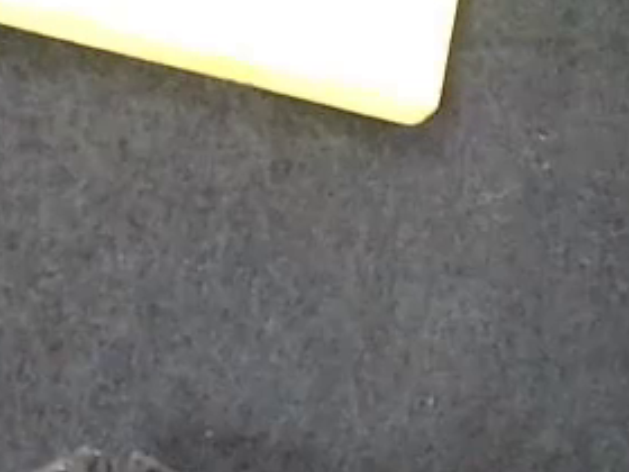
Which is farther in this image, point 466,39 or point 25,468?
point 466,39

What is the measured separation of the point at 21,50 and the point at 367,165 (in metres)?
0.049

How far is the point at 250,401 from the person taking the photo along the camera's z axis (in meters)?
0.134

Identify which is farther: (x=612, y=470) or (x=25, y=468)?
(x=612, y=470)

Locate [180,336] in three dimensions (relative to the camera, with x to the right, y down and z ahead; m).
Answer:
(-0.018, 0.013, 0.134)

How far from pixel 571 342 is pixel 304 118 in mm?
48

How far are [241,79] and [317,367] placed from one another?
40 mm

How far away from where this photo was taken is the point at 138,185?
13.6 cm

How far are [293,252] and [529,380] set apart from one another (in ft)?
0.121

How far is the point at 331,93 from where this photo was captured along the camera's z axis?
140mm

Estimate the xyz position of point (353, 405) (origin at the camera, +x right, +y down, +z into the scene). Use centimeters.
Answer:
(0.5, 2.3, 13.8)

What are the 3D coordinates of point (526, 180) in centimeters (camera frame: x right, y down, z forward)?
(2.9, -0.7, 15.0)

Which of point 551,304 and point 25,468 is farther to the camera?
point 551,304

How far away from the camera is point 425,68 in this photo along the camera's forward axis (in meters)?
0.141

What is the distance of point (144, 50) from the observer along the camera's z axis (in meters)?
0.135

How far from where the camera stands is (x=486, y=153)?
0.488 feet

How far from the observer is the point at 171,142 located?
138 mm

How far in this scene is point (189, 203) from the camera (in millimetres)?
137

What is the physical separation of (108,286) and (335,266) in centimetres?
3.1

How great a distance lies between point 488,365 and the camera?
144mm
